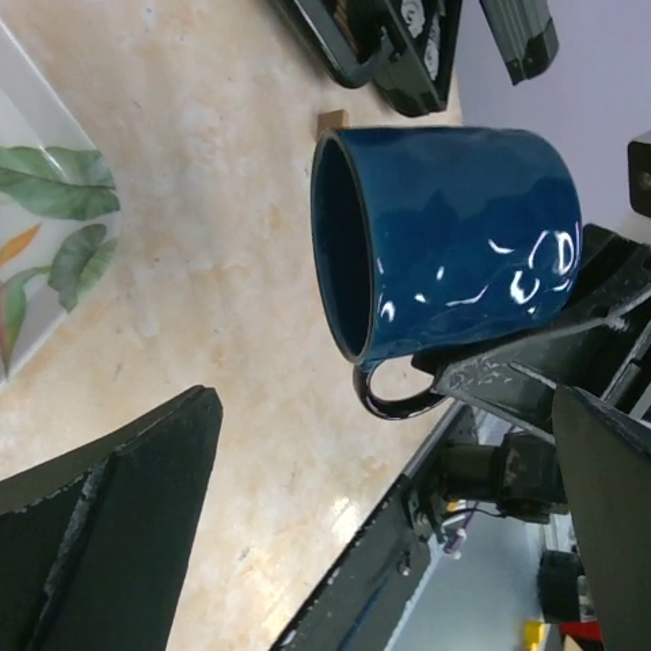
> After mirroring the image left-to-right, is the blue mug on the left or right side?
left
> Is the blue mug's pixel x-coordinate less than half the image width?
no
